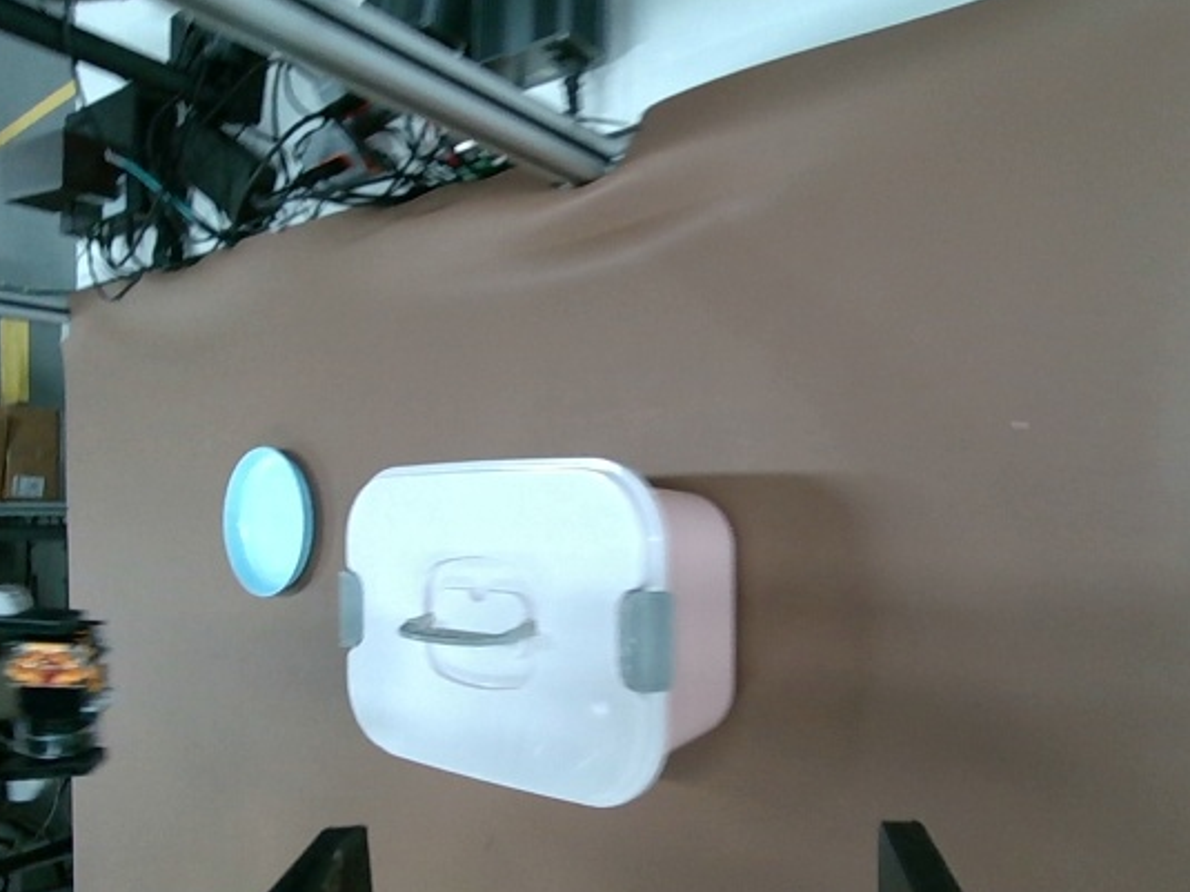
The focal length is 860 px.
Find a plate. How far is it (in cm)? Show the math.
Location: (268, 512)
Endpoints: (268, 448), (268, 597)
Size in the image = 597 − 448 = 149 px
Real size ≈ 18.6 cm
Depth = focal length × real size / size in the image = 860 × 18.6 / 149 = 107.4 cm
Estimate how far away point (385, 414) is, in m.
0.954
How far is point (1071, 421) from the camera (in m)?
0.549
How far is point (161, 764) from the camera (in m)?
1.281
